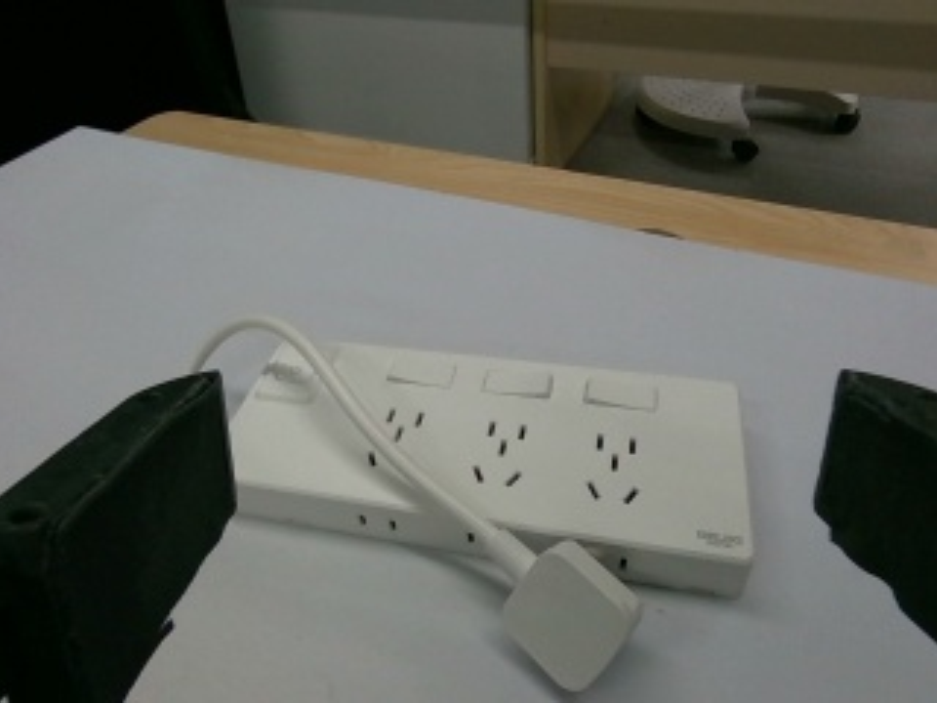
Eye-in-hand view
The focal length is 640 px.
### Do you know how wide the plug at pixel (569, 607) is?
I'd put it at 36 mm.

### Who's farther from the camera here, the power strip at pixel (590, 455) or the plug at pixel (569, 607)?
The power strip sits farther back.

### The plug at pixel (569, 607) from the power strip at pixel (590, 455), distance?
Estimated: 65 mm.

